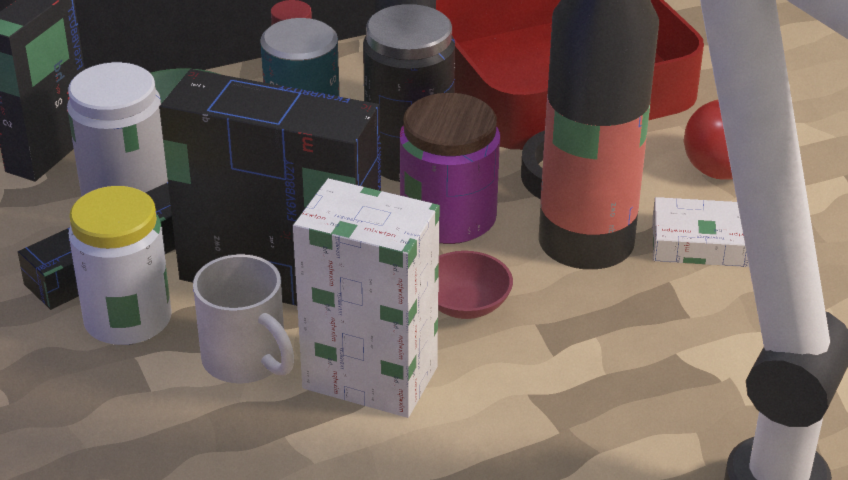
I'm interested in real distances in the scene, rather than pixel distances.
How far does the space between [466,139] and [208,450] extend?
0.354 meters

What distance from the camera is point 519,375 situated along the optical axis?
1.322 m

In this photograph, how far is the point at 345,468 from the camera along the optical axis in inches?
48.78

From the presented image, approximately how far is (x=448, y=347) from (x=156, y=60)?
0.785m

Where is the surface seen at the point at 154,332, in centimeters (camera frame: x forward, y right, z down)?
(134.8, -22.7, 7.8)

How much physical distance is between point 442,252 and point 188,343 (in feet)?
0.816

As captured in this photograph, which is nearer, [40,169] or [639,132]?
[639,132]

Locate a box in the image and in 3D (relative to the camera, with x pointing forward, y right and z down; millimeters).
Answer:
[367,295], at (1218, -43, 42)

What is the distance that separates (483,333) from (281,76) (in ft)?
1.114

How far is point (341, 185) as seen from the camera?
124.2 cm

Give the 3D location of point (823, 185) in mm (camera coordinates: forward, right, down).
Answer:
(1532, 383, -52)

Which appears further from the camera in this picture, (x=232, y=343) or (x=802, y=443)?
(x=232, y=343)

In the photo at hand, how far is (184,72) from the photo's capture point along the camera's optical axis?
5.387 feet

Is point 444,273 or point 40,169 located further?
point 40,169

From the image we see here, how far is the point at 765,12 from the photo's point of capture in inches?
38.46

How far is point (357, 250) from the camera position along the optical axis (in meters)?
1.194

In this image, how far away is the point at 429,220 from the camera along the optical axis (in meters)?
1.209

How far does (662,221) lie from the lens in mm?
1445
